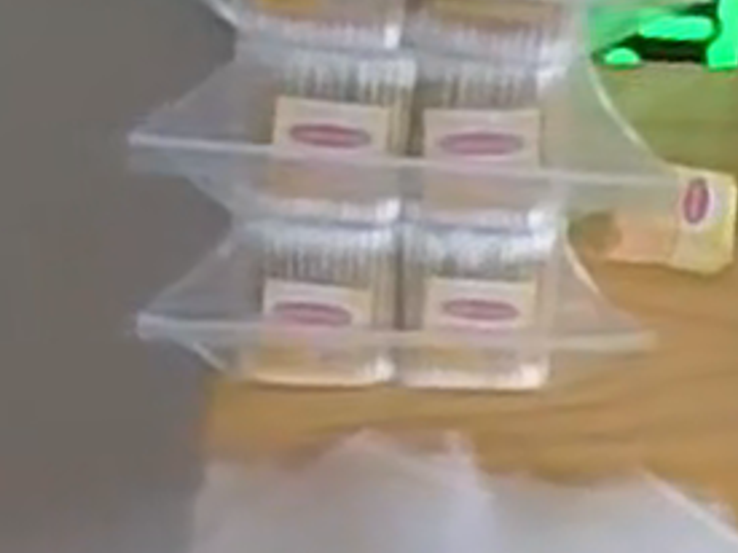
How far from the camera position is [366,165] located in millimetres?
738

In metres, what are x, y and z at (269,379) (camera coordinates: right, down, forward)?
(-0.037, 0.039, 0.797)

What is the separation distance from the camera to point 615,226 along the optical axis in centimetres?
83.7

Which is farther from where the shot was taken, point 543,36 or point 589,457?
point 589,457

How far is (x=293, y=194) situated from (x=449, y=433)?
107 millimetres

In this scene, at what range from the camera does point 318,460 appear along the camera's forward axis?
76.6 centimetres

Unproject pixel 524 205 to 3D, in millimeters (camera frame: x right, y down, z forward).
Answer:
(54, -25, 745)

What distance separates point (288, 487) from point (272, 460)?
18mm

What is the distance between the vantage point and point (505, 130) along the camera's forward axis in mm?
720

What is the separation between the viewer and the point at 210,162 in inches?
29.18

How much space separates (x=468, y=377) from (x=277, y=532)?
0.349 feet

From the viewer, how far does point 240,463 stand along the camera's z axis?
76.8cm

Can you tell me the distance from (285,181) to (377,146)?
36 millimetres

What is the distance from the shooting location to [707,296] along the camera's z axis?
0.839m

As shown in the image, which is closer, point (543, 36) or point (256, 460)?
point (543, 36)

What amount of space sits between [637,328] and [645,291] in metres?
0.047

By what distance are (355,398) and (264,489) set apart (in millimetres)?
60

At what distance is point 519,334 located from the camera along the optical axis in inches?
30.63

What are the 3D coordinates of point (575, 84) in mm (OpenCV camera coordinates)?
(69, -64, 716)

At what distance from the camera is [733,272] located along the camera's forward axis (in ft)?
2.777
